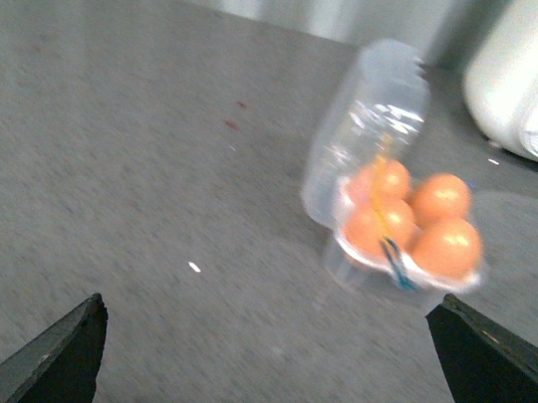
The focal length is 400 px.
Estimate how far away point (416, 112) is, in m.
0.186
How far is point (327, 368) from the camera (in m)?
0.225
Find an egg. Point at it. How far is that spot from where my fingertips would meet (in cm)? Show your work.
Where the fingertips would meet: pixel (267, 309), depth ~ 10.2 cm
Egg: pixel (448, 249), depth ~ 24.1 cm
Forward = object depth - fingertip depth = 24.1 - 10.2 = 13.9 cm
Right of the fingertips ~ 12.3 cm
Down from the fingertips ~ -0.7 cm
Straight-line distance = sqrt(forward**2 + right**2 + down**2) = sqrt(13.9**2 + 12.3**2 + (-0.7)**2) = 18.6 cm
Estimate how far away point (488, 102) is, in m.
0.439
